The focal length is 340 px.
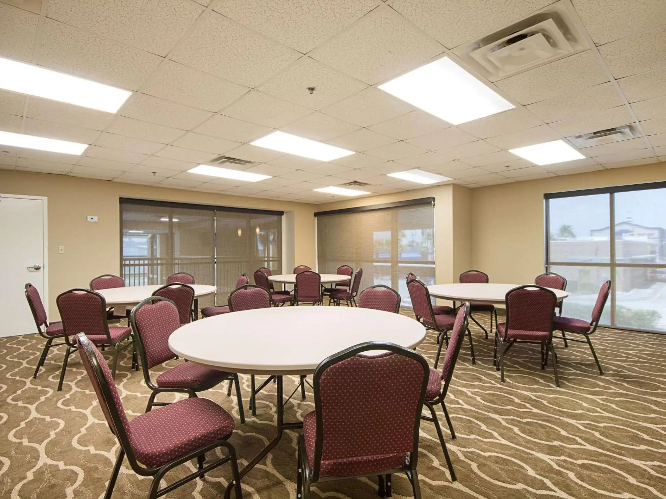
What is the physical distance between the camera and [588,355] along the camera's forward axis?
4.03 meters

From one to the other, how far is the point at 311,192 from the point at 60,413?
574cm

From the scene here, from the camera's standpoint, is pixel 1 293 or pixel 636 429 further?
pixel 1 293

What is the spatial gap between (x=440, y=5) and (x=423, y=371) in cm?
181

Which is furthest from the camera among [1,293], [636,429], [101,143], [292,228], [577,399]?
[292,228]

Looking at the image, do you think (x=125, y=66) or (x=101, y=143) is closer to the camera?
(x=125, y=66)

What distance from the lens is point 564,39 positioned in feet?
6.69

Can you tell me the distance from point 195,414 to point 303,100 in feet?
8.00

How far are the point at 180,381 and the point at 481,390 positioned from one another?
8.37 ft

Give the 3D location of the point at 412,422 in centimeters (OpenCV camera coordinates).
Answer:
(30, 64, 124)

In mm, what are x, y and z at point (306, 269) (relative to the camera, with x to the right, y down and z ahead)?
(-609, 455, 7838)

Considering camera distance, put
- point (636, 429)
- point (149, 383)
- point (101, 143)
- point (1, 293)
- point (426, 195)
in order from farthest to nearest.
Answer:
point (426, 195), point (1, 293), point (101, 143), point (636, 429), point (149, 383)

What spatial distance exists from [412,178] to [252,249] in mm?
4354

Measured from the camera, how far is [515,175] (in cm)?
596

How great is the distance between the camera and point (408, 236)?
7.52 metres

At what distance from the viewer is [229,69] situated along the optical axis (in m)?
2.35

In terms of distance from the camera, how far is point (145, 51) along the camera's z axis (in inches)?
84.2

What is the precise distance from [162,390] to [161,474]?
74cm

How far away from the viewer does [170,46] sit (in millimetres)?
2091

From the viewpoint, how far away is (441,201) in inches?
268

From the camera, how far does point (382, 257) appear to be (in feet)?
26.4

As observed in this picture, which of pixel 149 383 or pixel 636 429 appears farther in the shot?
pixel 636 429

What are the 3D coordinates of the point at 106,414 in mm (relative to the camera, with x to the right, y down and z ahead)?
(-891, 649, 1334)
